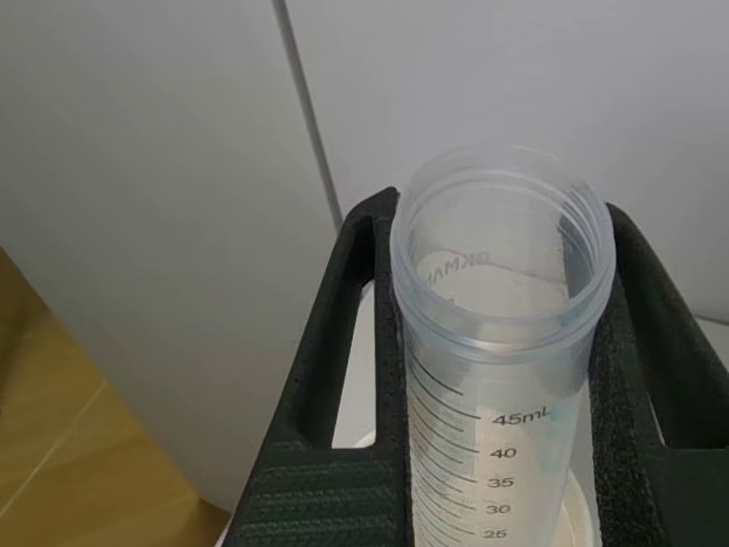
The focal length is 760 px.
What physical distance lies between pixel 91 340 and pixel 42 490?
0.514 metres

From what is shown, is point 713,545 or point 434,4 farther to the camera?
point 434,4

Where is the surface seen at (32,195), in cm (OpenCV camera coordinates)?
(-26.9, -6.4, 63.3)

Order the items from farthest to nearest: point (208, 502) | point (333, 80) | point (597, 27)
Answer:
point (208, 502), point (333, 80), point (597, 27)

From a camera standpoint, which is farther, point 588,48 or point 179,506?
point 179,506

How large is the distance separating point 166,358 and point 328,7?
0.535m

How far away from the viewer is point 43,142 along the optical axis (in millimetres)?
550

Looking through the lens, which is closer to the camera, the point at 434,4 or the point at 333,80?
the point at 434,4

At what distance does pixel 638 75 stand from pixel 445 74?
81 mm

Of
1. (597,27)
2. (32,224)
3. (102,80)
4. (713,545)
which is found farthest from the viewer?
(32,224)

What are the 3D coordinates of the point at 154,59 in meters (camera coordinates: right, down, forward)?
(-0.112, -0.116, 0.410)

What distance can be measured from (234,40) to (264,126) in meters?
0.053

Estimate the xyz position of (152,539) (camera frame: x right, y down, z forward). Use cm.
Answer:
(-30.9, 39.0, 115.3)

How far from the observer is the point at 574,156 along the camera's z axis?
317 mm

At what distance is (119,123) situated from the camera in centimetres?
47.9

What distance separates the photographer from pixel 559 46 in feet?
0.918

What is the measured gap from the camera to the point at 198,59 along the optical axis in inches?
15.35

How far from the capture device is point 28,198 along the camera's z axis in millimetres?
640

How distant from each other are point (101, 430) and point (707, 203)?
118.4 cm

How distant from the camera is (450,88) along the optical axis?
320 mm

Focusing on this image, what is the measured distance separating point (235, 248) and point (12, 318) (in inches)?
45.10

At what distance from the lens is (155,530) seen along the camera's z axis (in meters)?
1.160

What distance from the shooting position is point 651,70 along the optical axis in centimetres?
27.0
